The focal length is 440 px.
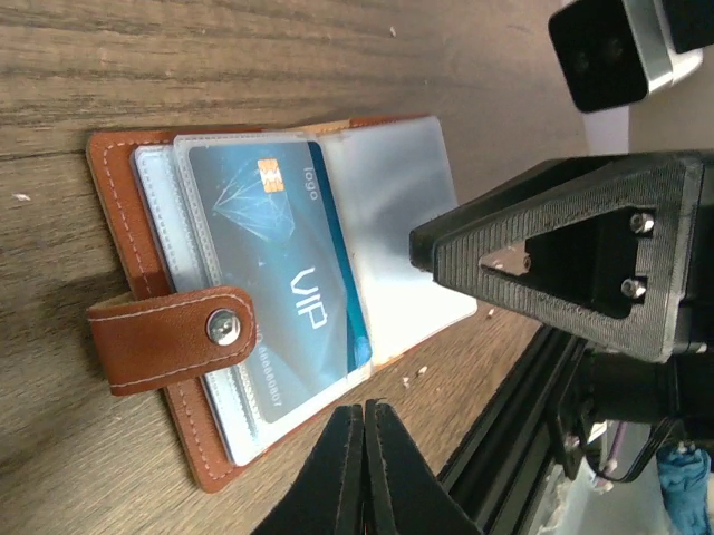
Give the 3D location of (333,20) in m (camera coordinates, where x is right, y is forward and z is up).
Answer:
(-0.013, 0.196, 0.113)

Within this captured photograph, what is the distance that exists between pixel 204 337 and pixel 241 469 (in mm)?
48

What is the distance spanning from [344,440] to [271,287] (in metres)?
0.074

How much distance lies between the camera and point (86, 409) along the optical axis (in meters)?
0.106

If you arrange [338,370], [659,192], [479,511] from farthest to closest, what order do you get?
[479,511] → [338,370] → [659,192]

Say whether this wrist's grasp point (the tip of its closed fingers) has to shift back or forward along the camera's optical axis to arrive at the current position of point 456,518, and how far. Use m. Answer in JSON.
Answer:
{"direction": "back", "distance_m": 0.043}

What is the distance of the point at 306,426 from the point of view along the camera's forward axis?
0.521 ft

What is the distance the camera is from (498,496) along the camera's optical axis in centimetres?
26.8

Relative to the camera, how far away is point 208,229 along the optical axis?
0.125m

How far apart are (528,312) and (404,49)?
171 mm

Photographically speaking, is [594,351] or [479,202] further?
[594,351]

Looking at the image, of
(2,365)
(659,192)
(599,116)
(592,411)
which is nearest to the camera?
(2,365)

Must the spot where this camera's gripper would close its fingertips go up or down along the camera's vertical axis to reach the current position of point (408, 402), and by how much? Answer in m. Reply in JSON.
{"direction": "down", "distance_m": 0.029}

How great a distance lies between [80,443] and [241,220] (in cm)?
7.1

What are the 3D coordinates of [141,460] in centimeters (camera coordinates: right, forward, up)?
(-5.9, 11.5, -5.0)

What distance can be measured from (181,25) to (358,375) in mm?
134

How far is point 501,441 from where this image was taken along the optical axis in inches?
11.42

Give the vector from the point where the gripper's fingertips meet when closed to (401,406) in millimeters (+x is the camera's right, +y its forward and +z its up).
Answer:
(18, 110, -29)

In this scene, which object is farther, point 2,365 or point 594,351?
point 594,351

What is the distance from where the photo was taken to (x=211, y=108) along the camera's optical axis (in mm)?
143

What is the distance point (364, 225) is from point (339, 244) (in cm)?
1.5

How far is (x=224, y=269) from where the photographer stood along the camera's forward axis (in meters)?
0.127

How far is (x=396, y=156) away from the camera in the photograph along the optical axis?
0.189 metres

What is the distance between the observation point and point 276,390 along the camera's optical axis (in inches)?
5.37

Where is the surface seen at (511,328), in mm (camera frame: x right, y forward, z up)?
(109, 318, -41)

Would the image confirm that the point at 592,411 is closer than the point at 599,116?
Yes

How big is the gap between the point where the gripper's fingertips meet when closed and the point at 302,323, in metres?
0.059
